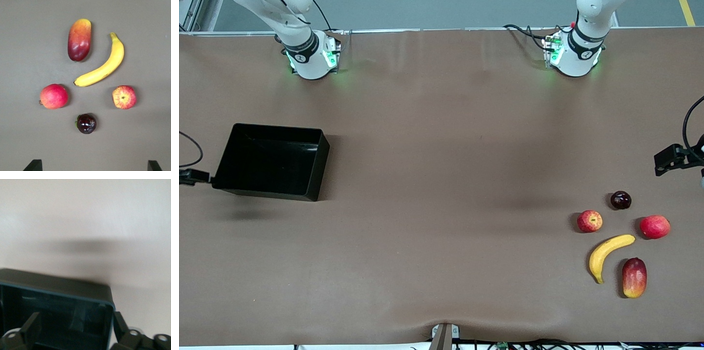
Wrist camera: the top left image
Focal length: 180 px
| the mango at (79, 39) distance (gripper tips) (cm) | 40.8 |
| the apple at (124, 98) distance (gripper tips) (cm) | 34.3 |
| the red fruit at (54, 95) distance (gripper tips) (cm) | 37.9 |
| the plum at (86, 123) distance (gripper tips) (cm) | 36.4 |
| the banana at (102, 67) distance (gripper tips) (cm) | 38.6 |
